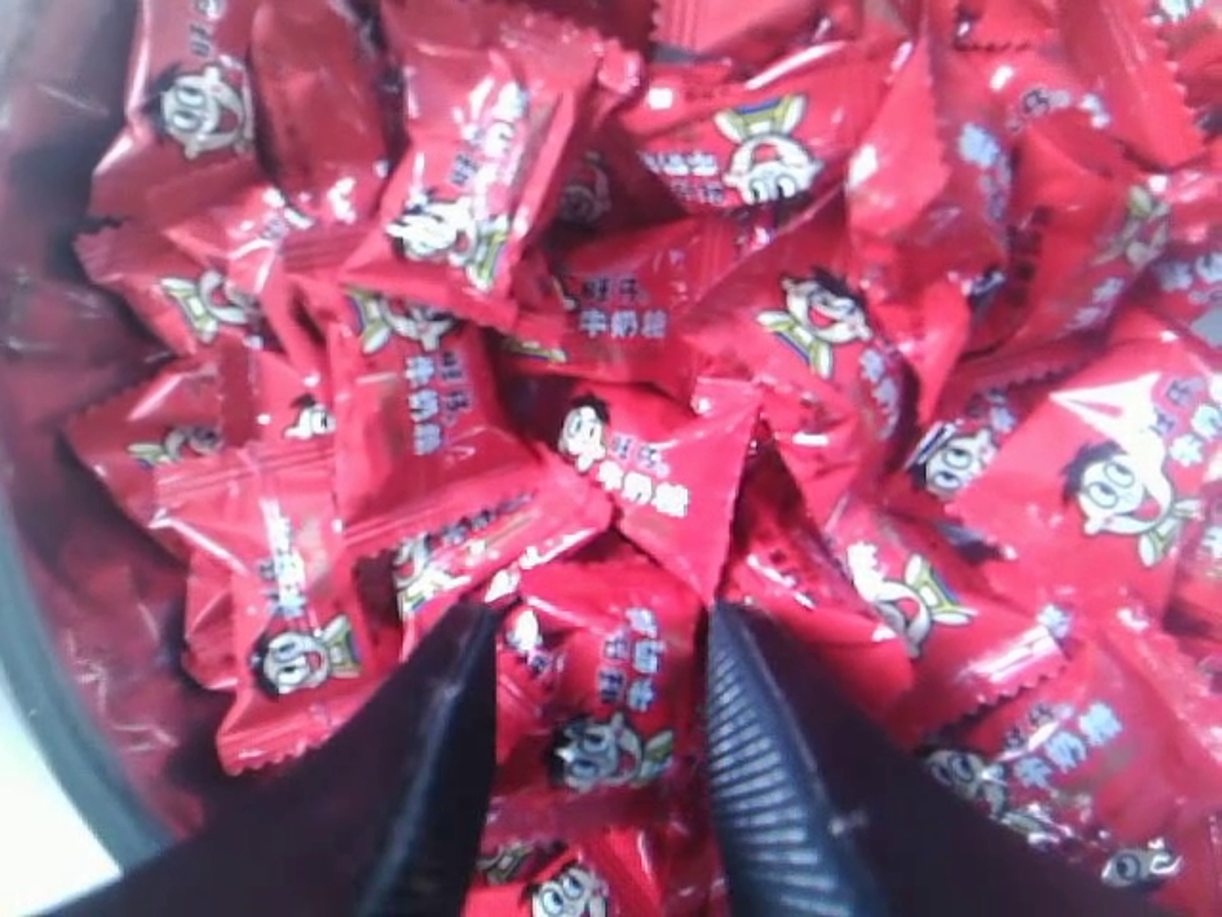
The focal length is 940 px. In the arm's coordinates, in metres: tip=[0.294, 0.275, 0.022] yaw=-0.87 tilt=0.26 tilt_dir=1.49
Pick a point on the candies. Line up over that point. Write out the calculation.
Candies: pixel (608, 734)
Going straight down, the gripper lands at: (604, 668)
Gap right in the image ≈ 0.001 m
Gap up in the image ≈ -0.008 m
Image right, in the arm's axes = (cos(yaw), sin(yaw)) = (cos(-0.87), sin(-0.87)) = (0.645, -0.764)
Image up, in the arm's axes = (-sin(yaw), cos(yaw)) = (0.764, 0.645)
Move = gap right × image right + gap up × image up = 0.001 × (0.645, -0.764) + (-0.008) × (0.764, 0.645) = (-0.005, -0.006) m
Goal = tip + move = (0.294, 0.275) + (-0.005, -0.006) = (0.289, 0.269) m
Length of the move = √((-0.005)² + (-0.006)²) = 0.008 m
Lined up before moving (within 0.02 m)? 0.008 < 0.02, so yes
